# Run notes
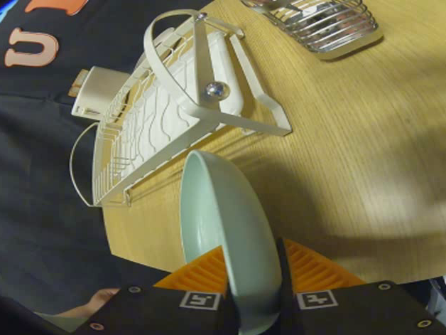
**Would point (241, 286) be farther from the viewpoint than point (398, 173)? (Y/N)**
N

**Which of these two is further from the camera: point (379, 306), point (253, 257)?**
point (253, 257)

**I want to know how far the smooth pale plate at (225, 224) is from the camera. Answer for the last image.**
9.6 centimetres

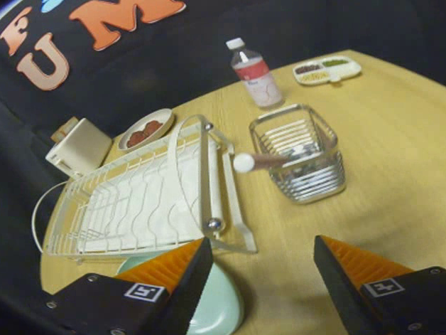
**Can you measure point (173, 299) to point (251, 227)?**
18.7 centimetres

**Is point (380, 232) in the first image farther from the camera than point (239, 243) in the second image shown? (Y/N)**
N

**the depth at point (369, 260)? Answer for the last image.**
8.7 centimetres

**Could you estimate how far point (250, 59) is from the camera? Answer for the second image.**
38.3 centimetres

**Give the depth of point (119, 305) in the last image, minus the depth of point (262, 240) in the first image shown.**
-3.1 centimetres

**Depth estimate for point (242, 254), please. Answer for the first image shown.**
9.0 centimetres

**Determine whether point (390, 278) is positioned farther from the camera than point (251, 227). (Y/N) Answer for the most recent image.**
N

